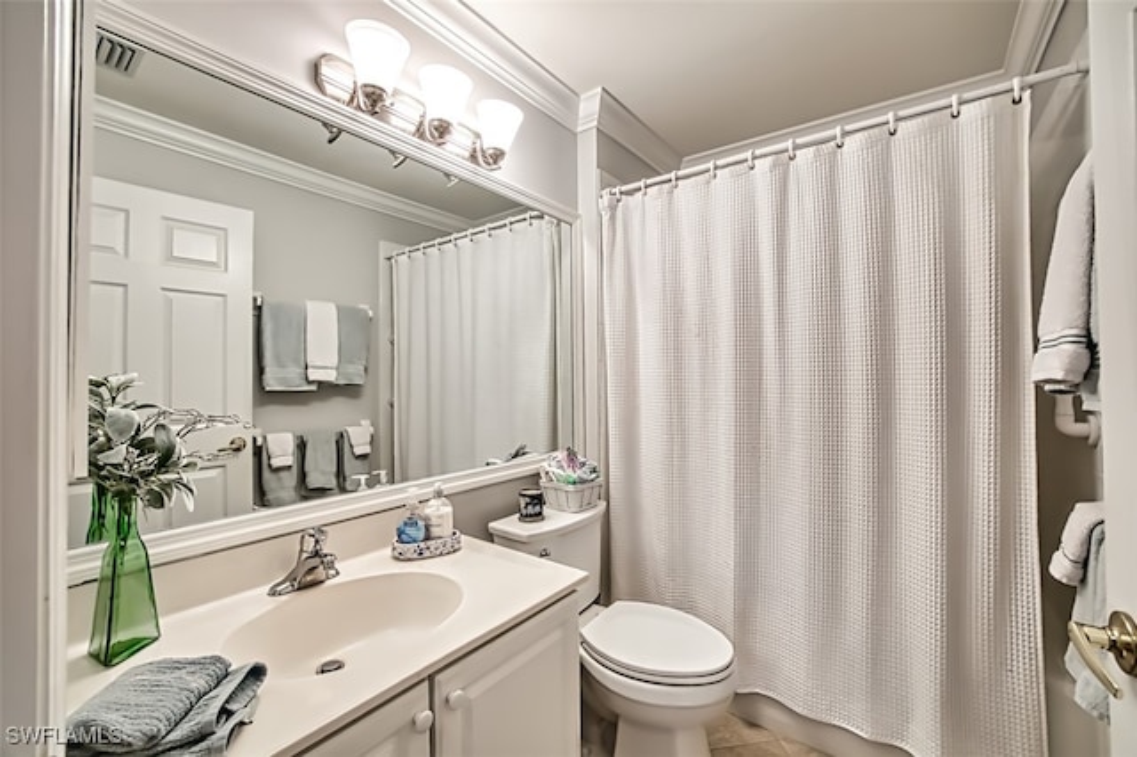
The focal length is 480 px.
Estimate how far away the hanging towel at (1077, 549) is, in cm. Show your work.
Edge pixels: (1092, 500), (1062, 584)
True size ≈ 19.1 cm
Size in the image = √((1092 - 1062)² + (584 - 500)²) = 89 px
Distance = focal length · true size / size in the image = 480 · 19.1 / 89 = 103.0 cm
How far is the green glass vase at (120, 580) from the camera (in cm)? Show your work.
Edge pixels: (131, 495), (110, 667)
True size ≈ 29.5 cm
Size in the image = √((131 - 110)² + (667 - 495)²) = 173 px
Distance = focal length · true size / size in the image = 480 · 29.5 / 173 = 81.8 cm
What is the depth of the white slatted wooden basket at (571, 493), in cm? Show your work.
Edge pixels: (543, 497), (602, 494)
True size ≈ 20.9 cm
Size in the image = √((602 - 543)² + (497 - 494)²) = 59 px
Distance = focal length · true size / size in the image = 480 · 20.9 / 59 = 170.0 cm
